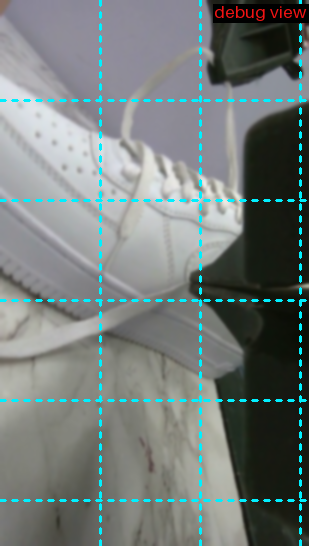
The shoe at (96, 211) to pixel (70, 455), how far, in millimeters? Approximately 99 millimeters.
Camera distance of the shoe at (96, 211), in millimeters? Approximately 132 millimeters.
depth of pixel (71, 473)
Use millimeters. Approximately 92 millimeters.
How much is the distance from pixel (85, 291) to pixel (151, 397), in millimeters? Approximately 71 millimeters.
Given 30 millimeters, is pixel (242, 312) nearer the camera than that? No.
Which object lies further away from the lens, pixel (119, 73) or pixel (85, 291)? Pixel (119, 73).
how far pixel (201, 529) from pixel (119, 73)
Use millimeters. Approximately 873 millimeters.
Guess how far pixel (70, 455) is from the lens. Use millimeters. Approximately 96 millimeters.
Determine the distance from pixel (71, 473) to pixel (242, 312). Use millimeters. Approximately 78 millimeters.
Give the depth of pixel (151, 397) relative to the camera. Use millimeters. Approximately 155 millimeters.
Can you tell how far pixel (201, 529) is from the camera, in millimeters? Approximately 122 millimeters.
